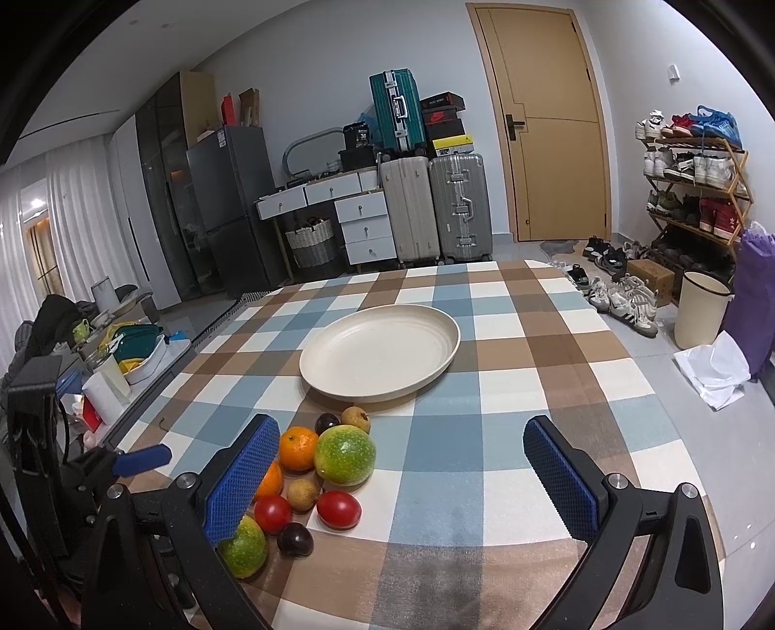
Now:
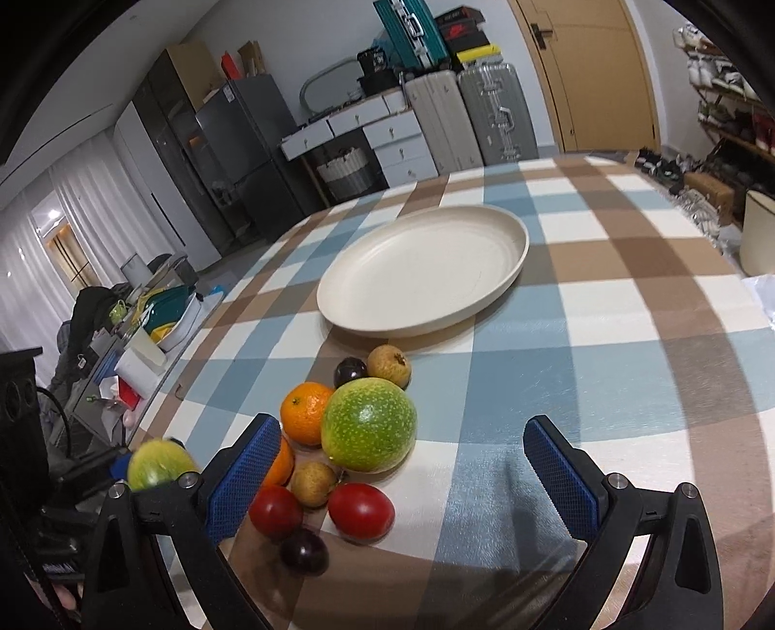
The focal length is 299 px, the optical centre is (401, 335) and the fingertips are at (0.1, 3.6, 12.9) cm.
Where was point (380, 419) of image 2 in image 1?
[356, 448]
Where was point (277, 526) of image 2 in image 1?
[276, 521]
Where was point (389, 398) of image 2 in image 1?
[361, 436]
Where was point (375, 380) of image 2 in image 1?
[351, 426]
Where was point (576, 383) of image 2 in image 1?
[483, 438]
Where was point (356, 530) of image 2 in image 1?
[337, 520]
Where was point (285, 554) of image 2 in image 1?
[281, 541]
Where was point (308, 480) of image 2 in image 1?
[301, 489]
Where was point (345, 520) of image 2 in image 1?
[329, 513]
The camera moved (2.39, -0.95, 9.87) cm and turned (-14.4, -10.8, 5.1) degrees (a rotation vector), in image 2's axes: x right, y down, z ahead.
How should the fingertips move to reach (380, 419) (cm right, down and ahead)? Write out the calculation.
Match in image 1: (356, 448)
Lens distortion: too large to triangulate
Depth by eye ~ 14.5 cm
Right of the camera ~ -1.1 cm
Down from the camera ~ 4.2 cm
Offset = (right, down, depth) - fingertips = (-1.1, 4.2, 14.5) - (0.1, 3.6, 12.9) = (-1.2, 0.6, 1.6) cm
Between the fingers? maybe
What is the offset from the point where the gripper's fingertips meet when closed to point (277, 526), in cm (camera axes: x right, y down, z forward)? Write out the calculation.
Match in image 1: (276, 521)
Lens distortion: too large to triangulate
Depth by eye ~ 13.6 cm
Right of the camera ~ -7.2 cm
Down from the camera ~ 11.1 cm
Offset = (right, down, depth) - fingertips = (-7.2, 11.1, 13.6) - (0.1, 3.6, 12.9) = (-7.3, 7.5, 0.7) cm
Between the fingers? no
